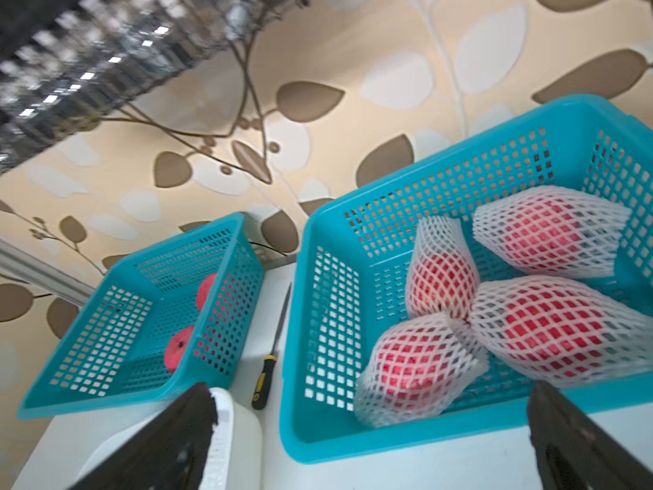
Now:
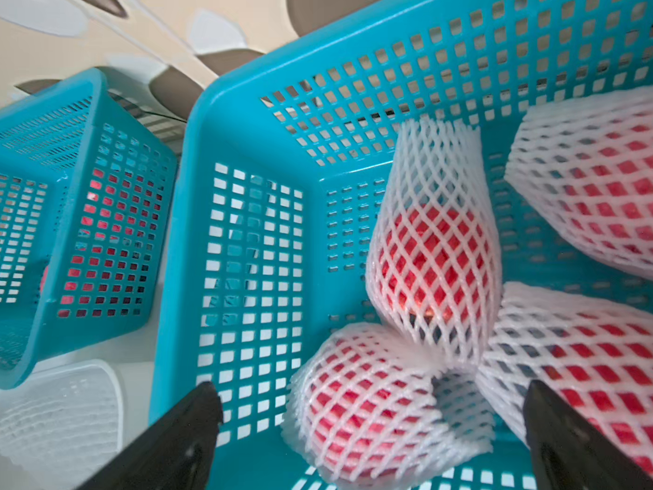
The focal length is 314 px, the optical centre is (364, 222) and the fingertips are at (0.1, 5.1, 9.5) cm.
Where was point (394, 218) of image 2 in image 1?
[422, 261]
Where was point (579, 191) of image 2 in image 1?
[511, 237]
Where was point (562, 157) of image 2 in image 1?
[502, 222]
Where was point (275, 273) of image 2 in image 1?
[345, 316]
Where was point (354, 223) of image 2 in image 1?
[393, 289]
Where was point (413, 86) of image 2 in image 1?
[422, 204]
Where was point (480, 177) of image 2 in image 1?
[462, 240]
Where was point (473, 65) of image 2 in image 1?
[451, 192]
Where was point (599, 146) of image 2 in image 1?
[515, 214]
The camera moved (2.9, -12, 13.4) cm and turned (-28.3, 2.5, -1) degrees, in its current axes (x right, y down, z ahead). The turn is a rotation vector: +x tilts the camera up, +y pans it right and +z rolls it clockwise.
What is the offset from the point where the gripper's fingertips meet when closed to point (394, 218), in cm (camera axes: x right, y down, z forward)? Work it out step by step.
In image 1: (422, 261)
Lens distortion: small
With the camera's turn undone = (422, 261) rotated by (28.3, -2.5, 1) degrees = (412, 101)
Shift in y = 101 - 218 = -117 px
Pixels from centre = 101 - 222 = -121 px
Depth = (focal length * move down - pixels from centre * move ahead) / shift = (314 * (-12) - (-121) * 13.4) / (-117) = (-3768 - (-1621.4)) / (-117) = -2146.6 / (-117) = 18.3 cm
Right of the camera = (x - centre x) * depth / focal length = (394 - 364) * 18.3 / 314 = 1.7 cm
Down from the camera = (y - centre y) * depth / focal length = (218 - 222) * 18.3 / 314 = -0.2 cm
From the fingertips = (right, down, depth) - fingertips = (1.7, -0.2, 18.3) - (0.1, 5.1, 9.5) = (1.6, -5.3, 8.8) cm
Is that point where the fingertips would close? no
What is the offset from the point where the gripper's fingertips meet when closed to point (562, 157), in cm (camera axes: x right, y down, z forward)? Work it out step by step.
In image 1: (502, 222)
Lens distortion: small
With the camera's turn undone = (502, 222) rotated by (28.3, -2.5, 1) degrees = (504, 57)
Shift in y = 57 - 157 = -100 px
Pixels from centre = 57 - 222 = -165 px
Depth = (focal length * move down - pixels from centre * move ahead) / shift = (314 * (-12) - (-165) * 13.4) / (-100) = (-3768 - (-2211)) / (-100) = -1557 / (-100) = 15.6 cm
Right of the camera ≈ 9.8 cm
Down from the camera ≈ -3.0 cm
From the fingertips = (right, down, depth) - fingertips = (9.8, -3.0, 15.6) - (0.1, 5.1, 9.5) = (9.7, -8.1, 6.1) cm
Is that point where the fingertips would close? no
